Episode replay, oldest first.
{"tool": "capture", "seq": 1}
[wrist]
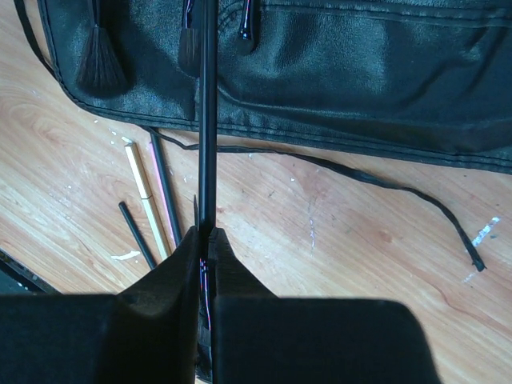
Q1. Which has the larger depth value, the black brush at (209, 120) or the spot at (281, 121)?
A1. spot at (281, 121)

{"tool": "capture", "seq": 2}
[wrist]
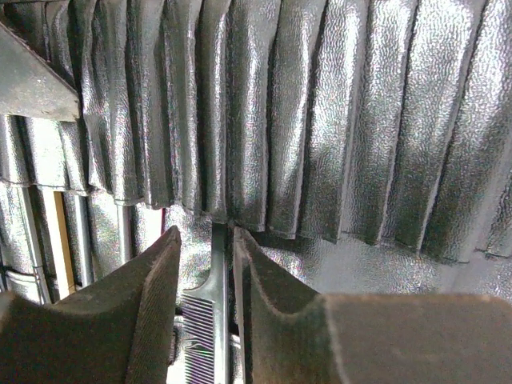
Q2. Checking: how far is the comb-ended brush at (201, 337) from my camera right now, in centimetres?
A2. 16.8

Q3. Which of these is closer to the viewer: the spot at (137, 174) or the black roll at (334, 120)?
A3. black roll at (334, 120)

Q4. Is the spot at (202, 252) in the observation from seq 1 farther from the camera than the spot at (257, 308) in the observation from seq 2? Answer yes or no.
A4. Yes

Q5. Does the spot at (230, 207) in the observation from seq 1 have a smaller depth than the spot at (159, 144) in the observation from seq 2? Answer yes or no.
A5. No

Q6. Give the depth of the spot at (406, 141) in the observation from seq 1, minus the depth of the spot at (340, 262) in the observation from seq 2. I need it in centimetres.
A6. 4.0

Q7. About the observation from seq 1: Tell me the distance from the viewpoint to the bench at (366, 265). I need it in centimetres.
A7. 22.4

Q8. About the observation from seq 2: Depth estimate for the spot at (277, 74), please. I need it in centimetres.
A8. 11.7

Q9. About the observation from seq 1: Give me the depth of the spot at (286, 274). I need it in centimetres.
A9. 24.5

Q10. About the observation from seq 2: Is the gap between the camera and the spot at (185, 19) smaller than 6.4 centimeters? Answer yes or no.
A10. No

